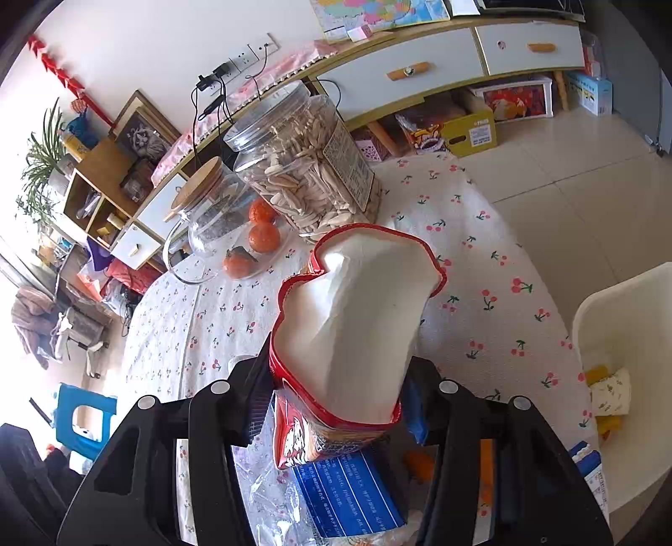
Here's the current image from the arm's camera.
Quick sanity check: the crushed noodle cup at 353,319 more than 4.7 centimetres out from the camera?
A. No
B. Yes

B. Yes

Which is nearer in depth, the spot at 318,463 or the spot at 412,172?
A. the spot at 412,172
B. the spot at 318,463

B. the spot at 318,463

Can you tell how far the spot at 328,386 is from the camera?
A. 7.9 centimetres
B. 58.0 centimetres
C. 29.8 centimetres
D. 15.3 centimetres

A. 7.9 centimetres

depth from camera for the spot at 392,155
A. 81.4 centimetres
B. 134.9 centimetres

A. 81.4 centimetres

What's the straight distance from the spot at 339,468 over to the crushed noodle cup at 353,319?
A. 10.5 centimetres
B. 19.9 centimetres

A. 10.5 centimetres

